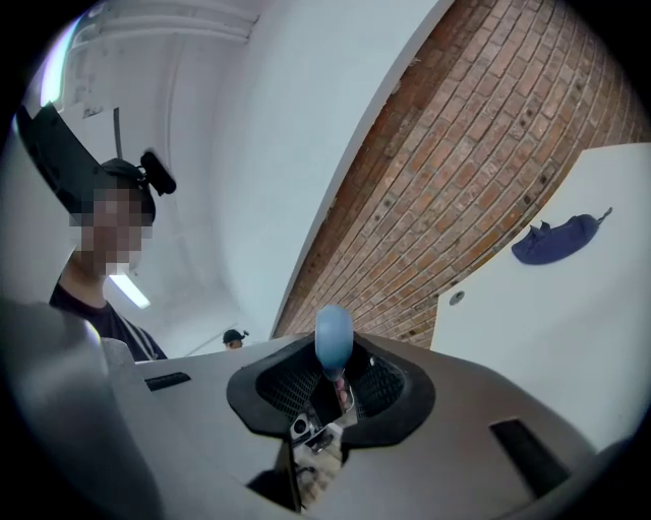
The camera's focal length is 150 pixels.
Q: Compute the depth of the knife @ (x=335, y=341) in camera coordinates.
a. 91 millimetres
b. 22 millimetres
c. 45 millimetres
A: a
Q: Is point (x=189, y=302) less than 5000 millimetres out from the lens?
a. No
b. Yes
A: b
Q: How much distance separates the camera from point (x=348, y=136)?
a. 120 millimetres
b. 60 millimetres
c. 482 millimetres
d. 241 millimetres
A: c
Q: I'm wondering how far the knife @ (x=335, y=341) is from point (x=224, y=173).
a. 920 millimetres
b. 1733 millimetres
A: b
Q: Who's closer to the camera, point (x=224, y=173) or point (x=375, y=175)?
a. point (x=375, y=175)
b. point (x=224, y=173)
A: a
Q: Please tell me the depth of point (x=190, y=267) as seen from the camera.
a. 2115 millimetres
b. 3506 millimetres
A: a
